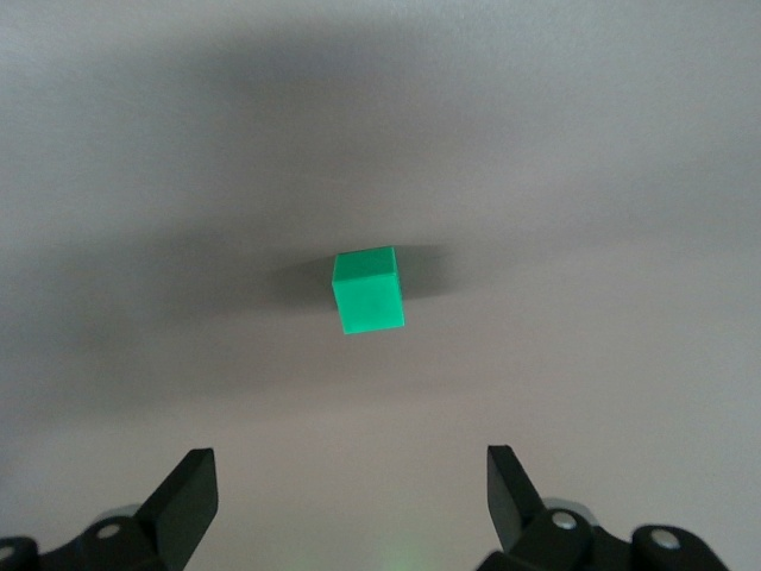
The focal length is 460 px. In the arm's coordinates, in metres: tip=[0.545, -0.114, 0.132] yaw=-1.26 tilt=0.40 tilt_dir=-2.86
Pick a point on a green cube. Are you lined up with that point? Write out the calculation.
Green cube: at (365, 276)
Going straight down, the gripper lands at: (363, 305)
Error right in the image: about 0.002 m
Error up in the image: about 0.016 m
Image right, in the arm's axes = (cos(yaw), sin(yaw)) = (cos(-1.26), sin(-1.26)) = (0.306, -0.952)
Image up, in the arm's axes = (-sin(yaw), cos(yaw)) = (0.952, 0.306)
Move = error right * image right + error up * image up = 0.002 * (0.306, -0.952) + 0.016 * (0.952, 0.306) = (0.016, 0.003) m
New position = tip + move = (0.545, -0.114) + (0.016, 0.003) = (0.561, -0.111) m
Distance to move = sqrt(0.016^2 + 0.003^2) = 0.016 m
Lined up (within 0.02 m)? 0.016 < 0.02, so yes
